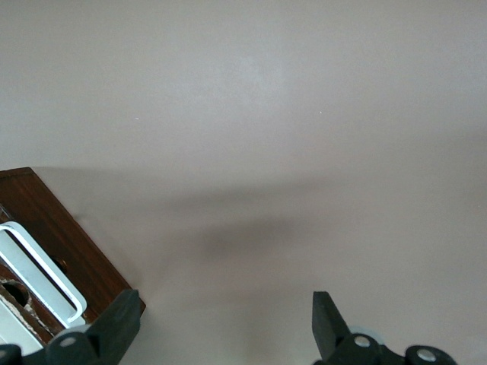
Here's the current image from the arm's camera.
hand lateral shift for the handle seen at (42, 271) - 0.278 m left
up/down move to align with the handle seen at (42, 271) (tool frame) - 0.110 m down
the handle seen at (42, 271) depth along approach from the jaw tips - 0.243 m
